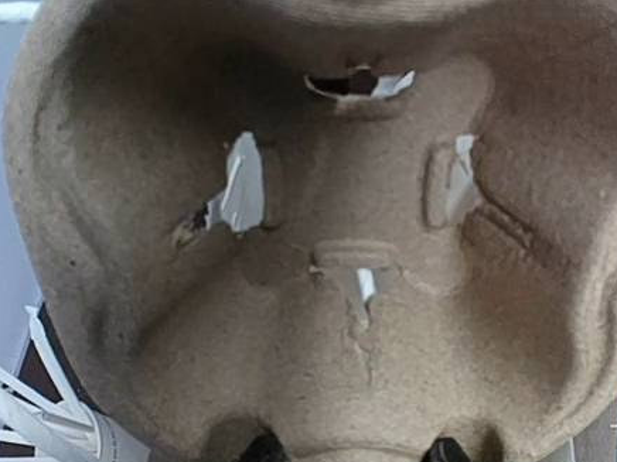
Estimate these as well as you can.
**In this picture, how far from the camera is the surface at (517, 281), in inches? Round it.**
3 inches

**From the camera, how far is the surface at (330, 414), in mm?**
91 millimetres

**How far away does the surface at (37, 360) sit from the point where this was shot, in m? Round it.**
0.56 metres

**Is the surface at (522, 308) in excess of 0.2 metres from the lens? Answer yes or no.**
no

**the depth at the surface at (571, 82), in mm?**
64 millimetres

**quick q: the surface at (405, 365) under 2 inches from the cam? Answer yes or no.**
no

